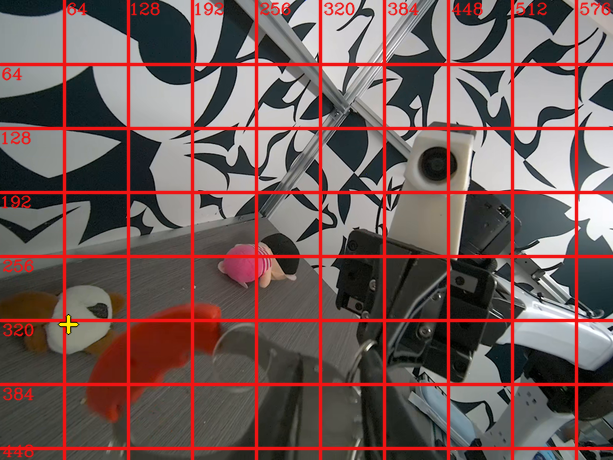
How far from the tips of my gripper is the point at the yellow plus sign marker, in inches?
About 13.7 in from the point at the yellow plus sign marker.

